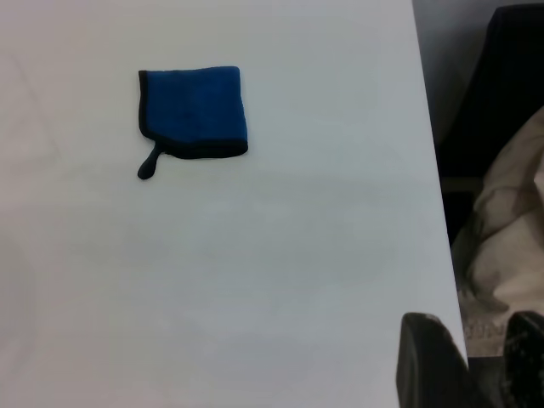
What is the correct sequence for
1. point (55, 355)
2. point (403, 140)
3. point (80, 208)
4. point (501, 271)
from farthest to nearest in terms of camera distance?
point (501, 271)
point (403, 140)
point (80, 208)
point (55, 355)

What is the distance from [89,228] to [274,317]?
0.198 metres

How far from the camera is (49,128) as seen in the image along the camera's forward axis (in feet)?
1.812

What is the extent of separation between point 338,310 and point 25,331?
10.89 inches

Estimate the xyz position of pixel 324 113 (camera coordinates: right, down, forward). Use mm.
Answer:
(64, -107, 585)

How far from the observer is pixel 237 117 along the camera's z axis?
56.8cm

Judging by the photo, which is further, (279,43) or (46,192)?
(279,43)

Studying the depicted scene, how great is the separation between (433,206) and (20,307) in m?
0.406

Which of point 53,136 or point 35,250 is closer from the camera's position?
point 35,250

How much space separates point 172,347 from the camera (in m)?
0.452

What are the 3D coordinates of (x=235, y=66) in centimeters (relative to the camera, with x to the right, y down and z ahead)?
(-3.8, -16.5, 60.3)

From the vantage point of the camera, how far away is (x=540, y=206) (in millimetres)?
666

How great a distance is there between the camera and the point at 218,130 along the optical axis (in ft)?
1.828

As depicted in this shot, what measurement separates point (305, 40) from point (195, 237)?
11.57 inches

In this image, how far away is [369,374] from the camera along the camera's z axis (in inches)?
17.74

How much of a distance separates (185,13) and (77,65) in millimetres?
148

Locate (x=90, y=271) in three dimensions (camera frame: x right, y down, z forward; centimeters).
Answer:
(-16.3, 5.8, 48.1)

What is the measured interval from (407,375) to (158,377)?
1.234ft

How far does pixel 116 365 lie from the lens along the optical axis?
1.450 ft

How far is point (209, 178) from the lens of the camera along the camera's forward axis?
536mm

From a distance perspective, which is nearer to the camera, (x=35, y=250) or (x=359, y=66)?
(x=35, y=250)

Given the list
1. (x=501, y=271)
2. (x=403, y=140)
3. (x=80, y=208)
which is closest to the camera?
(x=80, y=208)

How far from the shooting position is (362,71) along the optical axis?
0.618 m
